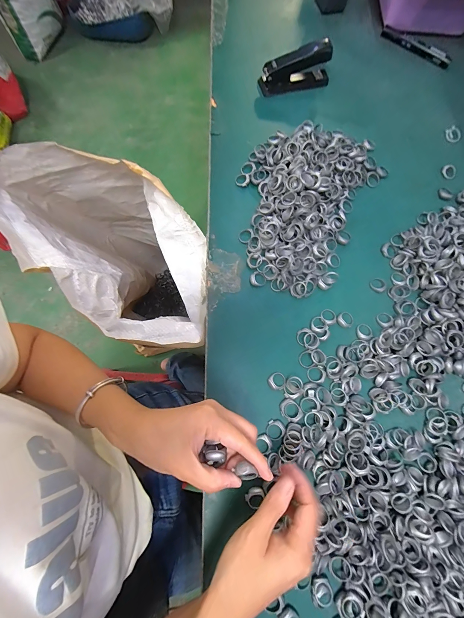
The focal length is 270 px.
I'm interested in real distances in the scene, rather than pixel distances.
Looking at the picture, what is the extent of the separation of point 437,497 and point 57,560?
0.384 meters

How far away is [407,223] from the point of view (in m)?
0.432

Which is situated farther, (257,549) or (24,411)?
(24,411)

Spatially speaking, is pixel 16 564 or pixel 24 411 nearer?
pixel 16 564

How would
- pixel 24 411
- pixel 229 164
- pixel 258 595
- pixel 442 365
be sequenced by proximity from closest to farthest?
1. pixel 258 595
2. pixel 24 411
3. pixel 442 365
4. pixel 229 164

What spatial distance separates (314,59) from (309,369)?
0.531 metres

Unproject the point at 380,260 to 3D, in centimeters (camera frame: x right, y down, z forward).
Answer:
(22.8, -7.4, 41.4)

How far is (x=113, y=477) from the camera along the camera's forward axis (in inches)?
12.95

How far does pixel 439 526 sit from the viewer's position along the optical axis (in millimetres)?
302

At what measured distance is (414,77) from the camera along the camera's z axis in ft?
1.756

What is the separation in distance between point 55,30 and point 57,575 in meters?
2.323

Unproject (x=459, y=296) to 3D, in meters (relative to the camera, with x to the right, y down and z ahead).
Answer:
(0.316, -0.017, 0.373)

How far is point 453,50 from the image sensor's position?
0.547m

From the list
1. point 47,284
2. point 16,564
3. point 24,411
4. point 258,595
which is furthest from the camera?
point 47,284

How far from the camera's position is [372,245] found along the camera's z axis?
0.420 m

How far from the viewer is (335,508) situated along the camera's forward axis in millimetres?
299

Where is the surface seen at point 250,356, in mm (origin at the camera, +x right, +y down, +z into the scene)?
(25, 64, 359)

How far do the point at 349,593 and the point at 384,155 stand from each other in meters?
0.623

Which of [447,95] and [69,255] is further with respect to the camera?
[447,95]

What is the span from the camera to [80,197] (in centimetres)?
56.8

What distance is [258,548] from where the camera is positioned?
21.0cm

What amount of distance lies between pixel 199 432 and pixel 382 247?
38.2cm

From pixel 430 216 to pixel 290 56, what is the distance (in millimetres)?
360
